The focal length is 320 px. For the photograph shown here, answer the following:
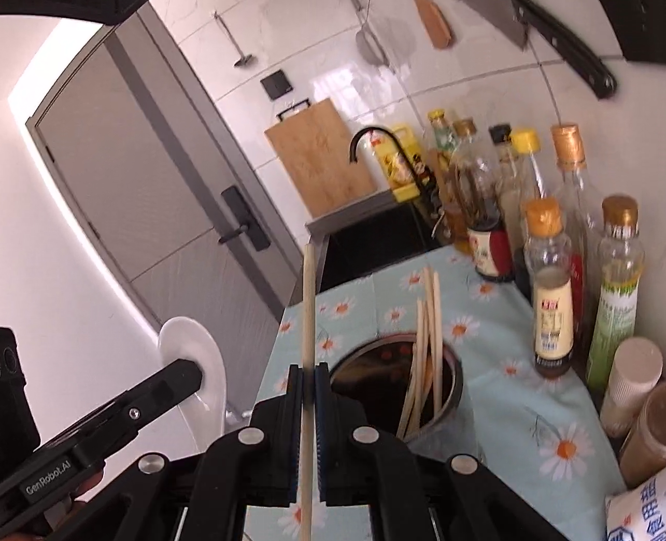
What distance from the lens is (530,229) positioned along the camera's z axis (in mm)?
242

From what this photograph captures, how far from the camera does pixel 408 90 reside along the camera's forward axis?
899 millimetres

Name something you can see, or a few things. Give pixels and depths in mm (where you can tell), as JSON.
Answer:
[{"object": "spoon", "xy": [198, 351], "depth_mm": 140}, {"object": "cup", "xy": [443, 418], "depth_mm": 165}, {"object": "wooden chopstick", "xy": [307, 315]}]

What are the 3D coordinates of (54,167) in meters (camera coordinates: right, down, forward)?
(-1.357, -0.559, 1.066)

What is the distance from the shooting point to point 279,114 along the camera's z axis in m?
0.993

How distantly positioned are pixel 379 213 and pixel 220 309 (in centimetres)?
85.5

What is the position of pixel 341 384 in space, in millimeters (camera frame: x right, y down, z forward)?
(8, 91, 243)

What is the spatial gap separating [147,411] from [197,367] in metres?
0.034

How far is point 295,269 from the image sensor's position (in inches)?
50.64

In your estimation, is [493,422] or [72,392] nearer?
[493,422]

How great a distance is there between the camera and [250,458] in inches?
2.69

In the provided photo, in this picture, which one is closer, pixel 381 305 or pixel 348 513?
pixel 348 513

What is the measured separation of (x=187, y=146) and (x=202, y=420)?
118.4 cm

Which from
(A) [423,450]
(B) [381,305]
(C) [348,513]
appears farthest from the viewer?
(B) [381,305]

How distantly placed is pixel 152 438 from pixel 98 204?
3.839 ft

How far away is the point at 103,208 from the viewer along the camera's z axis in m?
1.179

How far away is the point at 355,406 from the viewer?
94mm

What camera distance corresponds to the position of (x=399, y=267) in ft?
2.240
